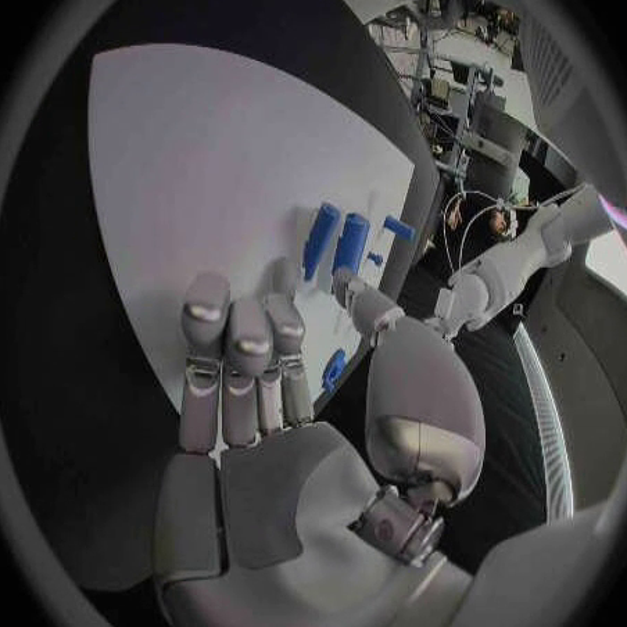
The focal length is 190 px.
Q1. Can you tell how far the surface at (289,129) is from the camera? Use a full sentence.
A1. Judging by eye, the surface at (289,129) is 0.09 m from the camera.

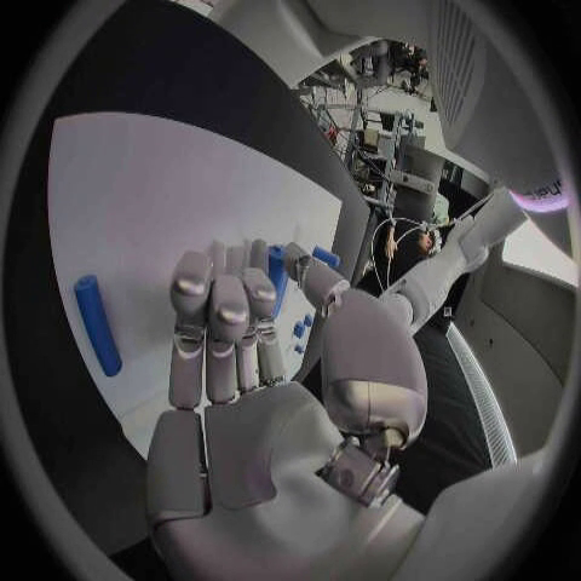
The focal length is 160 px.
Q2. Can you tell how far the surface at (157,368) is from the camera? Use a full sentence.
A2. Judging by eye, the surface at (157,368) is 0.11 m from the camera.

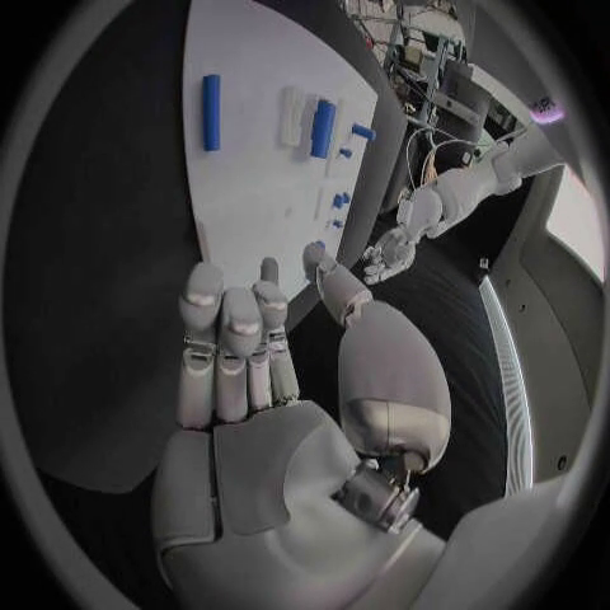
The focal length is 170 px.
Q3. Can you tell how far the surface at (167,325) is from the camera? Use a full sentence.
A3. Judging by eye, the surface at (167,325) is 0.17 m from the camera.

